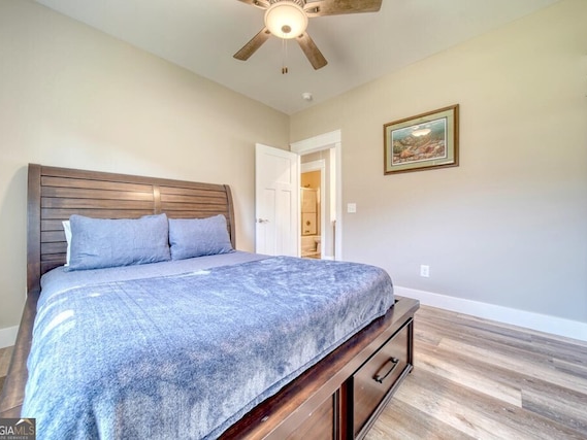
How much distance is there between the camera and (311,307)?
998mm

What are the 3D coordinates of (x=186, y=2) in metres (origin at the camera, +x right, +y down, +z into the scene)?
(-0.86, -1.75, 2.02)

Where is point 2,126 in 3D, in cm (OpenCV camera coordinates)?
(-219, -71, 193)

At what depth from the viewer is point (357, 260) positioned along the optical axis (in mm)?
3272

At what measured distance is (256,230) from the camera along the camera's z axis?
353 cm

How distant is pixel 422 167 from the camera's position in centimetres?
269

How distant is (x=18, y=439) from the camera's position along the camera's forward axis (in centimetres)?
54

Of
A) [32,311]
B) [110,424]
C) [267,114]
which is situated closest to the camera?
[110,424]

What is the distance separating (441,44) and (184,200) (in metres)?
3.12

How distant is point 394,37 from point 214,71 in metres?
2.00

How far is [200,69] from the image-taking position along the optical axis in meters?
2.90

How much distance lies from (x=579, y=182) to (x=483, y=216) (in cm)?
67

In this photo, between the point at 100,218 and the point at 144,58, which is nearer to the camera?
the point at 100,218

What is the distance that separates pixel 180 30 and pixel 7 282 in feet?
8.35

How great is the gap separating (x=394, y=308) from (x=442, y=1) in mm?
2430

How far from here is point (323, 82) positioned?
317cm

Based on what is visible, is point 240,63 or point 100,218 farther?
point 240,63

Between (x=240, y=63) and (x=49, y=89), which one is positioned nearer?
(x=49, y=89)

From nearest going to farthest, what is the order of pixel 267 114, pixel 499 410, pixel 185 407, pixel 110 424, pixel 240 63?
pixel 110 424
pixel 185 407
pixel 499 410
pixel 240 63
pixel 267 114

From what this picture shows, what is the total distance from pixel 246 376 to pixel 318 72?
3.15 meters

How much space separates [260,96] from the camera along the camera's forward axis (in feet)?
11.6

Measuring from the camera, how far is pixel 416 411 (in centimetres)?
124

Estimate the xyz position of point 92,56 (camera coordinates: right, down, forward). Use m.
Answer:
(-1.82, -1.49, 2.30)
